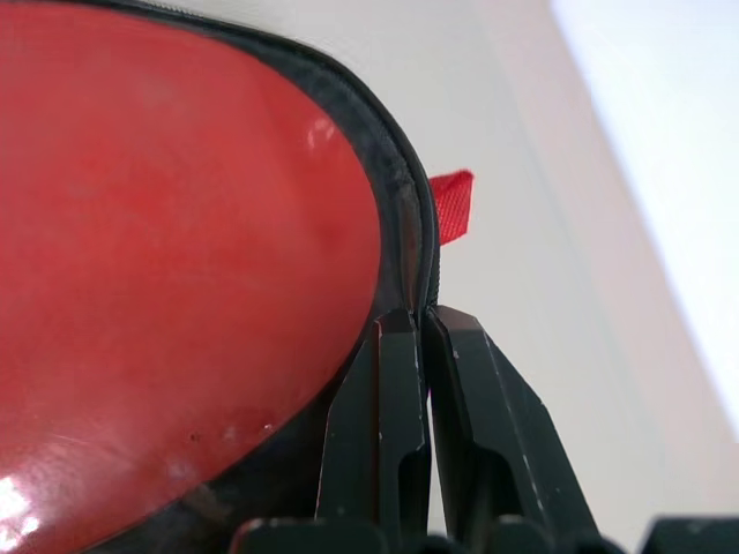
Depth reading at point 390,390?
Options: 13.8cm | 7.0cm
7.0cm

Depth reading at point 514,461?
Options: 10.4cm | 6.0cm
6.0cm

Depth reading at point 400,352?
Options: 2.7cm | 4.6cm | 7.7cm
7.7cm

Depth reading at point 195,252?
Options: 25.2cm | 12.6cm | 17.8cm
12.6cm

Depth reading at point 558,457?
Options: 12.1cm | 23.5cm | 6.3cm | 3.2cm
6.3cm

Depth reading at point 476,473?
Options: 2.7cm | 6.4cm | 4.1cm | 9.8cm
6.4cm

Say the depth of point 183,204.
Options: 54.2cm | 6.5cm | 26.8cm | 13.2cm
13.2cm

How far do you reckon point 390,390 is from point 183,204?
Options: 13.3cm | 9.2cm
9.2cm

